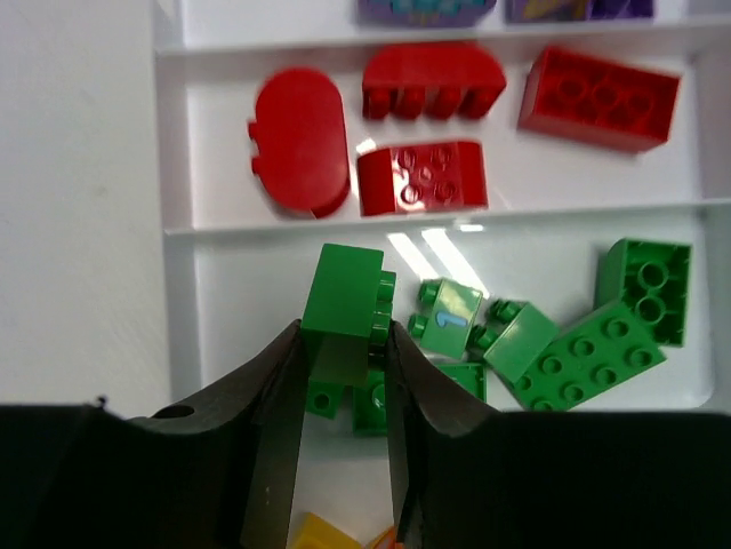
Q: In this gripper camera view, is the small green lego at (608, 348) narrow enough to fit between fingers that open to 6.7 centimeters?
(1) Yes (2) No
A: 1
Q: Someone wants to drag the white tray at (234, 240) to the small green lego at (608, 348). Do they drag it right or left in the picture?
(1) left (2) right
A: 2
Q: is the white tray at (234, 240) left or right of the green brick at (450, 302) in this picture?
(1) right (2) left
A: 2
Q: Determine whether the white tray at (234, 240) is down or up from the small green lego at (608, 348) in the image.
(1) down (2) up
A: 2
